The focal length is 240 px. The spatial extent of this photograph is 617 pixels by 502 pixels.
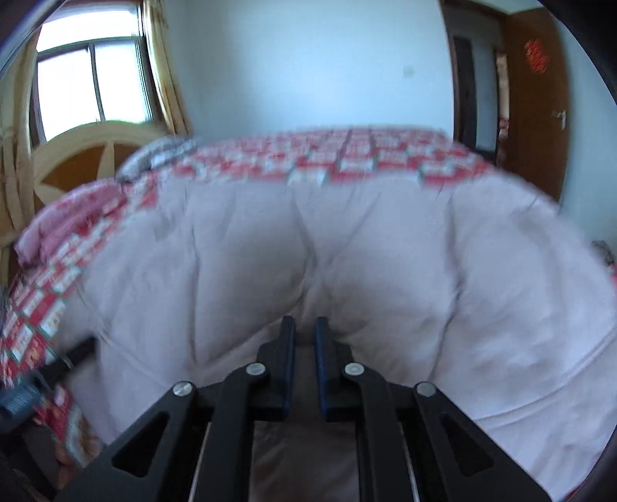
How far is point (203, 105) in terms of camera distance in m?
2.028

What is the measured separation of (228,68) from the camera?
1737 millimetres

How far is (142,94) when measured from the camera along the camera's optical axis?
1344mm

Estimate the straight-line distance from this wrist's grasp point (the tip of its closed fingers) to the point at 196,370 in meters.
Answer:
0.077

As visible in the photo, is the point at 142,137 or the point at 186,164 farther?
the point at 142,137

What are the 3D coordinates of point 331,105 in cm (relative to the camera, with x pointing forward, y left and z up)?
(186.9, -27.7, 149.4)

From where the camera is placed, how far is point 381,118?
1834mm

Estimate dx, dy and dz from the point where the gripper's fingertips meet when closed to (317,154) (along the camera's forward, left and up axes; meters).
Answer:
(0.548, -0.048, 0.374)

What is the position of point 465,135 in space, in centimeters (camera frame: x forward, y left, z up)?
(276.5, -268.5, 210.1)

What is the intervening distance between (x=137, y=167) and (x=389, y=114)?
2.107 meters

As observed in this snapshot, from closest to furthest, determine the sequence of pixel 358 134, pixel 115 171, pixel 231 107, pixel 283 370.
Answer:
pixel 283 370
pixel 358 134
pixel 115 171
pixel 231 107

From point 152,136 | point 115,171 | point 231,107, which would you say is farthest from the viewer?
point 231,107

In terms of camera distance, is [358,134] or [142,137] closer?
[358,134]

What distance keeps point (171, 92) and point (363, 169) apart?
2023 mm

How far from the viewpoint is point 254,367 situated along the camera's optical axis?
0.075 m

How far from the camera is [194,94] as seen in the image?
192.9cm

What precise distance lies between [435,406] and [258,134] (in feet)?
8.482

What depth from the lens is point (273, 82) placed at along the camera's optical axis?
1802 millimetres

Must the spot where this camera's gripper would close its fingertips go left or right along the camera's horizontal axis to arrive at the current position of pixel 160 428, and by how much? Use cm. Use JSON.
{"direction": "left", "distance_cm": 4.3}

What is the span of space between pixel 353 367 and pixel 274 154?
2.670 ft

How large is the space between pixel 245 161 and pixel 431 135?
32.57 inches

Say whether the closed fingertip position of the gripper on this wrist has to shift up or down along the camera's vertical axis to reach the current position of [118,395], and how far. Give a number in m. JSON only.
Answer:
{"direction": "down", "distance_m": 0.063}

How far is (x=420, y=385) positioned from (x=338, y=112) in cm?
237.0

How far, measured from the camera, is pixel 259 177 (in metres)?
0.561

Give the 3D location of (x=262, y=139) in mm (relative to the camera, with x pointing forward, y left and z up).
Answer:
(1166, 216, 686)

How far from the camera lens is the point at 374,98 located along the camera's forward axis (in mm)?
1728

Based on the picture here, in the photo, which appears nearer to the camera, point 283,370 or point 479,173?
point 283,370
